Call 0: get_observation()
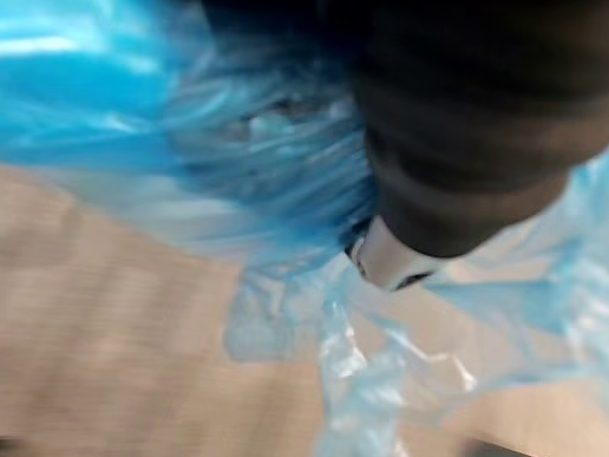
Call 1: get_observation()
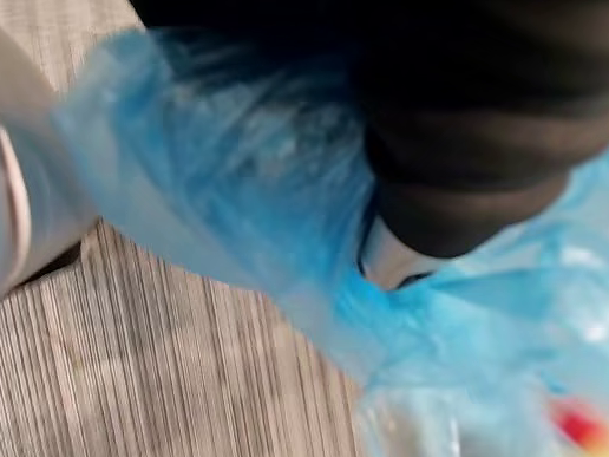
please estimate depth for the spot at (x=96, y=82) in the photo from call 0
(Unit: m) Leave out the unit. 0.093
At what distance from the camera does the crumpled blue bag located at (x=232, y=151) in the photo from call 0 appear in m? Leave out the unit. 0.102
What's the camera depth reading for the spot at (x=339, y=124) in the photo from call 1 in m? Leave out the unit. 0.089
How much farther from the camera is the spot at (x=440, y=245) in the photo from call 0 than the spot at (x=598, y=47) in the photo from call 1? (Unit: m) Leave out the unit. 0.039
